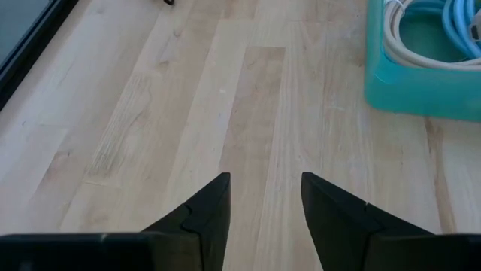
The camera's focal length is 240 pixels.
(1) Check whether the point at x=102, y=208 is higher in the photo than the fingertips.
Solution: No.
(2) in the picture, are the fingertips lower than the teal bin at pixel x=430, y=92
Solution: Yes.
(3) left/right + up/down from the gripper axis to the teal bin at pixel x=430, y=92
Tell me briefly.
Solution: Move 14.8 cm to the right and 2.2 cm up.
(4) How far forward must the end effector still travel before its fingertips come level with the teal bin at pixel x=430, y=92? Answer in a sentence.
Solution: The gripper's remaining advance to be level with the teal bin at pixel x=430, y=92 is 10.8 cm.
